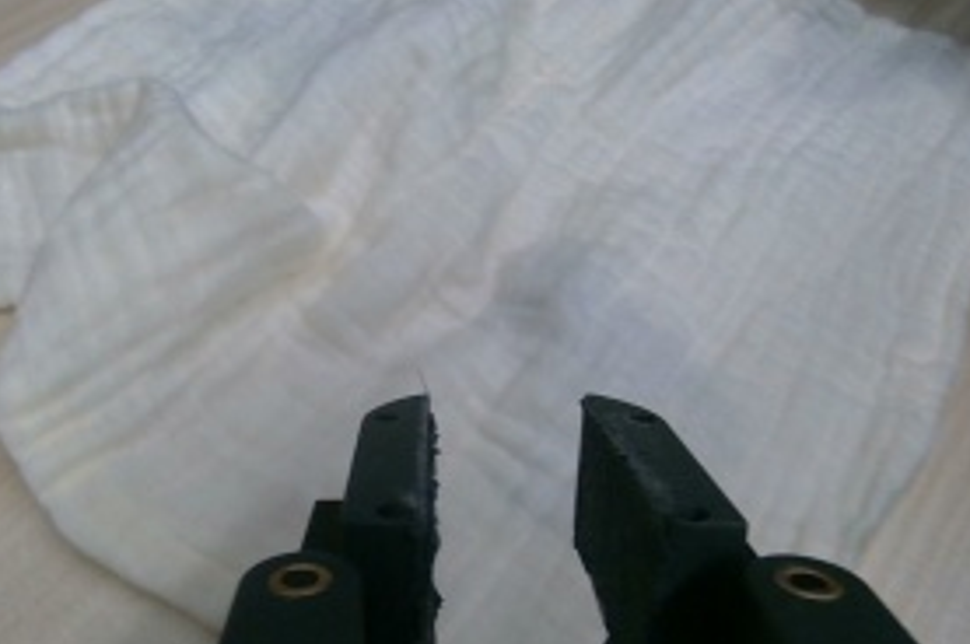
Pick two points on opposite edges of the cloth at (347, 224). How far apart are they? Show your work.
Real size ≈ 25.8 cm
Opposite edges: (26, 52), (887, 514)
Apparent size = √((887 - 26)² + (514 - 52)²) = 977 px
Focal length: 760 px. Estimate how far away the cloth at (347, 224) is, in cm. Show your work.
Depth = focal length · real size / apparent size = 760 · 25.8 / 977 = 20.1 cm
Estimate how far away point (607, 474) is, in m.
0.09
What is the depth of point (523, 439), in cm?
17.5
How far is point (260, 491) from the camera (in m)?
0.16
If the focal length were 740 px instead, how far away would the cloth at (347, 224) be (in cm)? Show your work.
Depth = focal length · real size / apparent size = 740 · 25.8 / 977 = 19.5 cm
